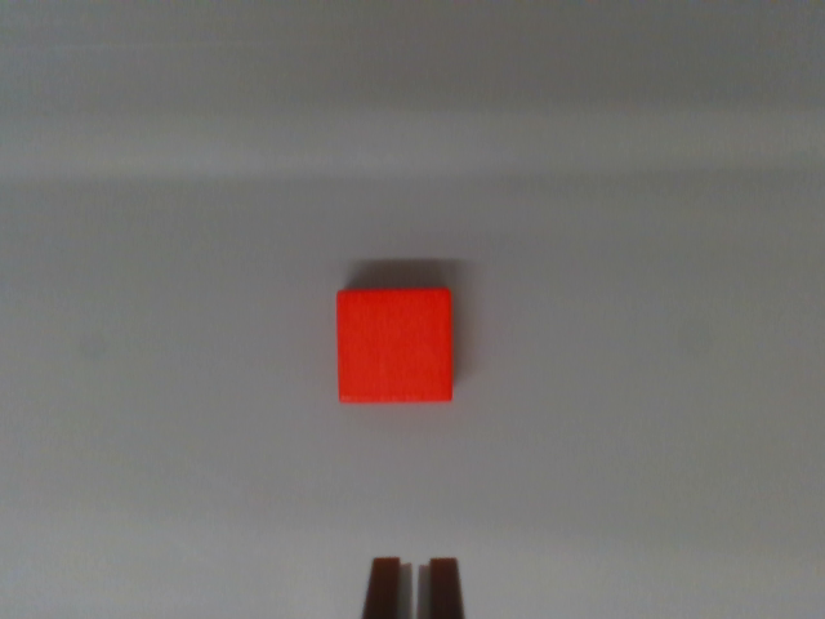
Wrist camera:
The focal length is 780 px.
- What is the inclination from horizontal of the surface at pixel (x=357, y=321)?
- 3 degrees
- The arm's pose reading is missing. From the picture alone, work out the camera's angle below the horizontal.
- 86 degrees
